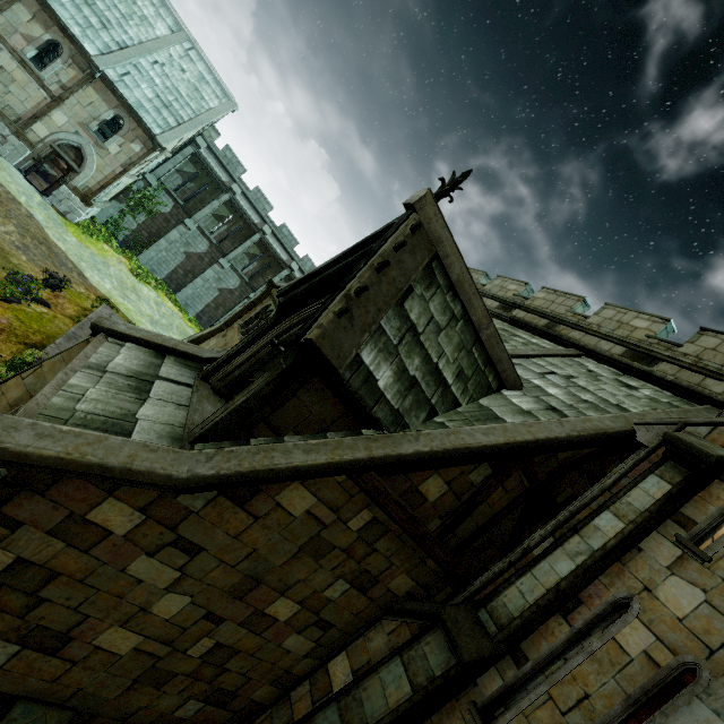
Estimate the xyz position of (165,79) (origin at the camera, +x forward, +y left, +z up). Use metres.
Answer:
(22.92, 12.43, 17.87)

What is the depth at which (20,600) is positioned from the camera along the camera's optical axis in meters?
4.68

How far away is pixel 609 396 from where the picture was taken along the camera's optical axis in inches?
354

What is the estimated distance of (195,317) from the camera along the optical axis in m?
31.0

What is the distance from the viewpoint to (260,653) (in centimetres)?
658

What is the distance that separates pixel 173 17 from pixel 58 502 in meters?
31.9

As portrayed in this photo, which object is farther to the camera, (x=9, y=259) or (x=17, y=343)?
(x=9, y=259)

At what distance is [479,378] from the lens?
7953mm

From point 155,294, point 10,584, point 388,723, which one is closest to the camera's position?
point 10,584

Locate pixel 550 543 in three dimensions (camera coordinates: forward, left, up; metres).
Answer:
(6.61, -3.44, -3.32)

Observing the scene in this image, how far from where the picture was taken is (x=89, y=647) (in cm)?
531

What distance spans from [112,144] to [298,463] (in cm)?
2647

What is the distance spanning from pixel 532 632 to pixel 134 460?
6.77 metres

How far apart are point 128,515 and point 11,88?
27720 mm

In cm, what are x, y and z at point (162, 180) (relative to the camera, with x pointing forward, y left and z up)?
(2705, 1492, 1357)

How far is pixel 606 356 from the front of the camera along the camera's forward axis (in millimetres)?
11312

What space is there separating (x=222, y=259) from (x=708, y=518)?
31648mm

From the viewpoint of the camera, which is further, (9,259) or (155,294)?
(155,294)

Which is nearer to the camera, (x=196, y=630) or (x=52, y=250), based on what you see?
(x=196, y=630)

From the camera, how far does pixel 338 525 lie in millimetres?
6004

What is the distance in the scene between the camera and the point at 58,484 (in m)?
4.28

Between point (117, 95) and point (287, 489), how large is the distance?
26789 mm

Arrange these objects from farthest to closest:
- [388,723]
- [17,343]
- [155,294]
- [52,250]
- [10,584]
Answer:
[155,294] > [52,250] > [17,343] > [388,723] > [10,584]
